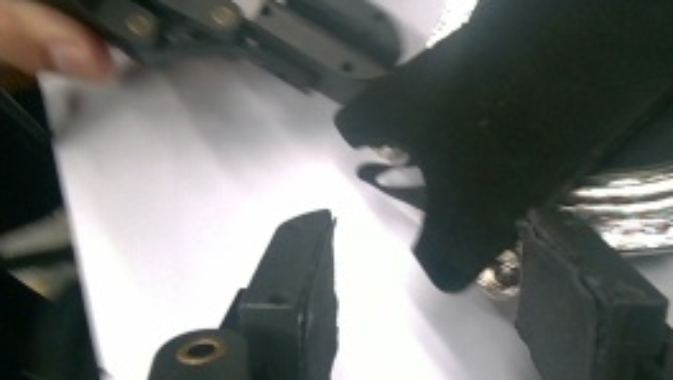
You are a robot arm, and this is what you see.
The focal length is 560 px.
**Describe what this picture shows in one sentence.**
A close-up, slightly blurry view shows dark gripper jaws in front of a white surface, with a black notched part, shiny metallic items and a hand holding a dark mechanical piece.

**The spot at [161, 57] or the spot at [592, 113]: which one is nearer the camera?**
the spot at [592, 113]

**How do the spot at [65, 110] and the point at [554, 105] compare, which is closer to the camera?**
the point at [554, 105]

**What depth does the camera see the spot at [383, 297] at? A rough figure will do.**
14 centimetres

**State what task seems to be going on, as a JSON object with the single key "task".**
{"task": "unclear; possibly handling or adjusting dark mechanical parts by hand near a gripper"}

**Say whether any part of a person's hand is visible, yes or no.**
Yes, at the upper left.

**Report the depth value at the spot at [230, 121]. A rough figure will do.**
22 centimetres

